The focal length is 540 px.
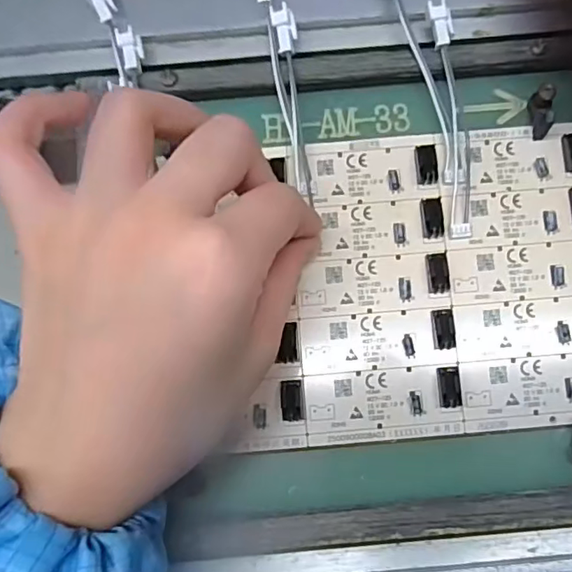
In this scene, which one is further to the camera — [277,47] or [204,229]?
[277,47]

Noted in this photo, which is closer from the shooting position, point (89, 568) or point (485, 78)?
point (89, 568)

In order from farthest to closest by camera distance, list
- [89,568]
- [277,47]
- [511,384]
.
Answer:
[277,47], [511,384], [89,568]

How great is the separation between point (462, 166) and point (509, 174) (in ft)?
0.07

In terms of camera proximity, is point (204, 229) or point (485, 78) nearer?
point (204, 229)

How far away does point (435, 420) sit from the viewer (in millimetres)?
214

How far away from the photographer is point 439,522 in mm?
197

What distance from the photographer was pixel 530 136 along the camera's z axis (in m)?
0.23

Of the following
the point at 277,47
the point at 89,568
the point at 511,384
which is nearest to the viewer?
the point at 89,568

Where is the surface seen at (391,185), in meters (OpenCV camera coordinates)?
(0.047, -0.044, 0.235)

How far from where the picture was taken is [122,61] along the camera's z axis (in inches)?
9.74

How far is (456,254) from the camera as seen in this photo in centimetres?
22.5

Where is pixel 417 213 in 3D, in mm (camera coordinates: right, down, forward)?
(58, -31, 231)

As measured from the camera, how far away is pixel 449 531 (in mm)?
205

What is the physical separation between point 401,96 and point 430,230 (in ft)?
0.21

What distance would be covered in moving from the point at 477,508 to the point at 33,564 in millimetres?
150

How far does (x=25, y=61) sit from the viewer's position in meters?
0.26

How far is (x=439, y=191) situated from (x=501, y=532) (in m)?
0.14

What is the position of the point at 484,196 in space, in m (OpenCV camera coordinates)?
(0.088, -0.039, 0.230)

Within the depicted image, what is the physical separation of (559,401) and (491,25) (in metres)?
0.17

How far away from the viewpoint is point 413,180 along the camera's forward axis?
23.5 centimetres

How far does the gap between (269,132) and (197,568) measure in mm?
185

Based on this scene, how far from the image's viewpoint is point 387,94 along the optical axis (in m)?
0.24
